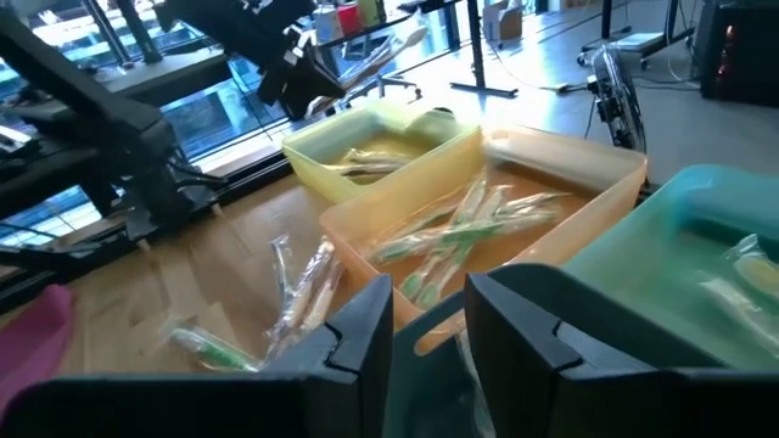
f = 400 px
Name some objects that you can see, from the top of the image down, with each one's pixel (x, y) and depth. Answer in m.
- black electric fan: [617, 106], 1.679 m
- yellow plastic bin: [325, 141], 0.639 m
- plastic wrapped toothbrush: [358, 156], 0.602 m
- plastic wrapped toothbrush: [353, 169], 0.574 m
- yellow plastic bin: [605, 181], 0.392 m
- plastic wrapped toothbrush: [511, 207], 0.413 m
- plastic wrapped toothbrush: [466, 211], 0.417 m
- plastic wrapped toothbrush: [422, 242], 0.374 m
- plastic wrapped toothbrush: [281, 253], 0.456 m
- teal plastic bin: [663, 262], 0.318 m
- plastic wrapped toothbrush: [429, 296], 0.333 m
- plastic wrapped toothbrush: [733, 301], 0.266 m
- plastic wrapped toothbrush: [321, 304], 0.359 m
- plastic wrapped toothbrush: [293, 312], 0.344 m
- plastic wrapped toothbrush: [211, 352], 0.351 m

